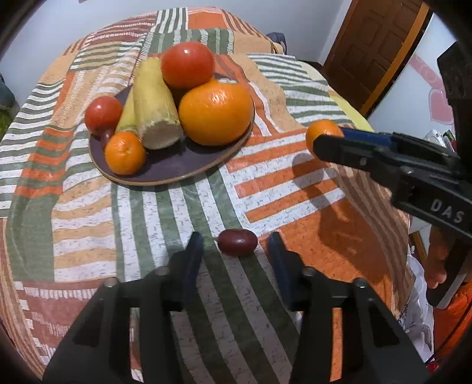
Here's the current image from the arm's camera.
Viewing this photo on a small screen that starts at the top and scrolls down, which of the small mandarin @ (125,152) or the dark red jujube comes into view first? The small mandarin
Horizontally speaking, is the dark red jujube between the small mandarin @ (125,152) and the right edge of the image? Yes
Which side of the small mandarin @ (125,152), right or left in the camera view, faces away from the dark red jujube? Left
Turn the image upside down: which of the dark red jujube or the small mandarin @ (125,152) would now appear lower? The small mandarin
